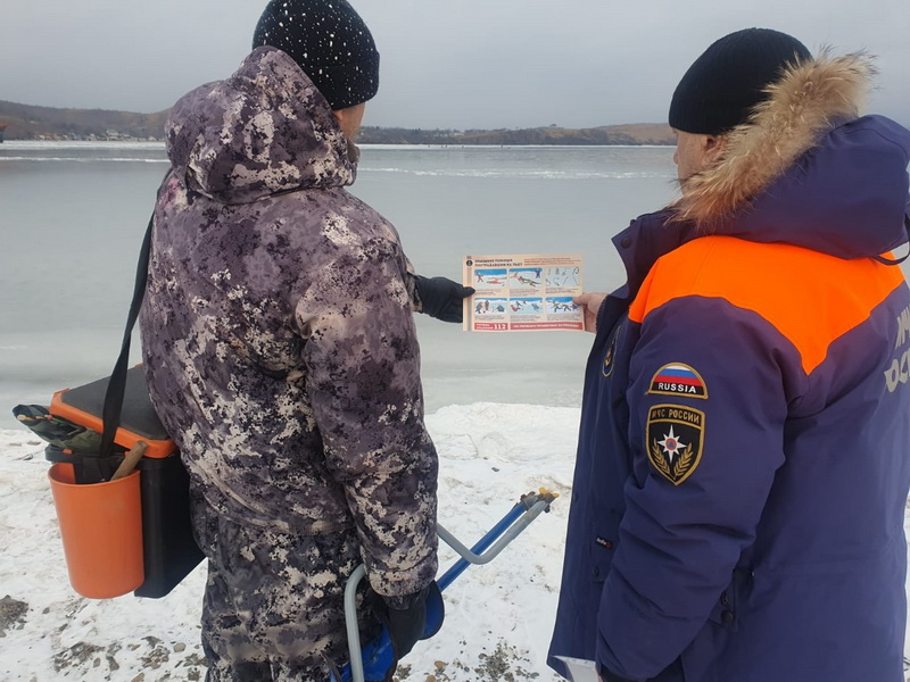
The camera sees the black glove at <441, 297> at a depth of 1.9 meters.
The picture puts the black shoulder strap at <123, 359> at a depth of 1.5 meters.
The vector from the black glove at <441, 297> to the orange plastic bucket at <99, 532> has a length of 0.8 meters.
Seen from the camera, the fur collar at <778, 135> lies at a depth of 1.2 meters.
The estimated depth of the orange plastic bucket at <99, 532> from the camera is 1.5 meters.
